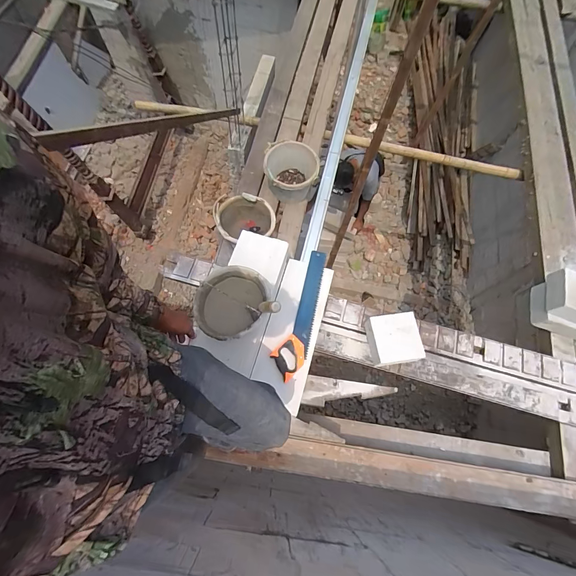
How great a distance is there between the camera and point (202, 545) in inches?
40.78

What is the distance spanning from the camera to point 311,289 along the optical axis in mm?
1372

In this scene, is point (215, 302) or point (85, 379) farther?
point (215, 302)

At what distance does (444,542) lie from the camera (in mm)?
1464

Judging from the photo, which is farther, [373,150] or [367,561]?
[373,150]

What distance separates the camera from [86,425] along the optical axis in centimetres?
29.5

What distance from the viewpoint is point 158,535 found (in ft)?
3.470

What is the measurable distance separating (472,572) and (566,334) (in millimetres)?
1164

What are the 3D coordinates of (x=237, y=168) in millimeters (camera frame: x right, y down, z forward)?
(-360, -847, 2308)

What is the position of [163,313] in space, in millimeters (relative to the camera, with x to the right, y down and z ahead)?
(-262, 53, 684)

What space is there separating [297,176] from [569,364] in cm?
164.4

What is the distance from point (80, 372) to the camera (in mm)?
272

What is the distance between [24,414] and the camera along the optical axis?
0.221 metres

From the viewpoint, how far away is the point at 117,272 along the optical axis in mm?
503

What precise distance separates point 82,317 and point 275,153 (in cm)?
168.9

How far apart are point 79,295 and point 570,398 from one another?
6.417 ft

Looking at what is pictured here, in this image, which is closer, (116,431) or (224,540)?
(116,431)

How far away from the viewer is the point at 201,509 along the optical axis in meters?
1.418

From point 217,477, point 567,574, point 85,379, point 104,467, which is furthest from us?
point 217,477

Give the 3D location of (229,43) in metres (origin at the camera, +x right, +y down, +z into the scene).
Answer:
(-0.294, -1.233, 1.636)

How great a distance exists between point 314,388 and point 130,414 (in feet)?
3.721

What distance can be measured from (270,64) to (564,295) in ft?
7.857

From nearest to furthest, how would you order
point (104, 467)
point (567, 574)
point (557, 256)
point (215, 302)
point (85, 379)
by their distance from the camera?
point (85, 379)
point (104, 467)
point (215, 302)
point (567, 574)
point (557, 256)
